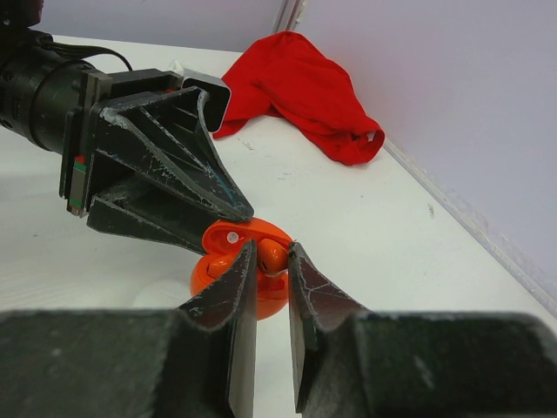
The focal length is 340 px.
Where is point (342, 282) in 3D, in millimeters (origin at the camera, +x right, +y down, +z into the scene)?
(67, 76, 356)

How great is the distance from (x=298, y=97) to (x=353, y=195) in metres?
0.176

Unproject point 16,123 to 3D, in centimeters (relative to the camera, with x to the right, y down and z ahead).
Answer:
(-14.7, -4.9, 18.8)

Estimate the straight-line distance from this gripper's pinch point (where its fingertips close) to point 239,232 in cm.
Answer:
2.0

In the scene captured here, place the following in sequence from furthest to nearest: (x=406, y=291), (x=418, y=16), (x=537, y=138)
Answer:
(x=418, y=16) → (x=537, y=138) → (x=406, y=291)

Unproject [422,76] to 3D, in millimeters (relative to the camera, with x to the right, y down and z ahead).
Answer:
(222, -206, 520)

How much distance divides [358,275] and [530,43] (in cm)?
35.1

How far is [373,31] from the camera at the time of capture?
0.569 m

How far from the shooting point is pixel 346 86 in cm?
55.0

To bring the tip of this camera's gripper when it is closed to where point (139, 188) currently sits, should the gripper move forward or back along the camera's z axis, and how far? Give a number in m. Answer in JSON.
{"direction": "forward", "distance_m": 0.030}

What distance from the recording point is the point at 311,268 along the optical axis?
0.109 meters

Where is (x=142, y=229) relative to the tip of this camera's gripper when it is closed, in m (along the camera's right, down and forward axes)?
(-0.068, -0.007, 0.025)

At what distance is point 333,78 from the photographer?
545 millimetres

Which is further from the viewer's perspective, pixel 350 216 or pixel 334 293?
pixel 350 216

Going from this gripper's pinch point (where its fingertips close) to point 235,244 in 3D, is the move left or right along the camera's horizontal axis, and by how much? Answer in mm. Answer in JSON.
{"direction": "left", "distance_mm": 19}

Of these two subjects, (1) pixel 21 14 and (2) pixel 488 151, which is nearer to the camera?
(1) pixel 21 14

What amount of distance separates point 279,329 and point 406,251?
0.216 metres

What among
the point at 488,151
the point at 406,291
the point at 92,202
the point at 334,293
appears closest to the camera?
the point at 334,293

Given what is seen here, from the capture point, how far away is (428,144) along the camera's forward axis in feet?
1.762

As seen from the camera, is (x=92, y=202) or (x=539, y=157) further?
(x=539, y=157)

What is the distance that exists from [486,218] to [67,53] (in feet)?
1.738

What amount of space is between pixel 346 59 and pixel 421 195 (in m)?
0.288

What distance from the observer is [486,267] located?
1.531 feet

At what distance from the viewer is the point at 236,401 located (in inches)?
2.80

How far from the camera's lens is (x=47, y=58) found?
0.606 feet

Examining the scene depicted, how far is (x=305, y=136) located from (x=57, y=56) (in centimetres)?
37.8

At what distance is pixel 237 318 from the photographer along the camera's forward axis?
2.73 inches
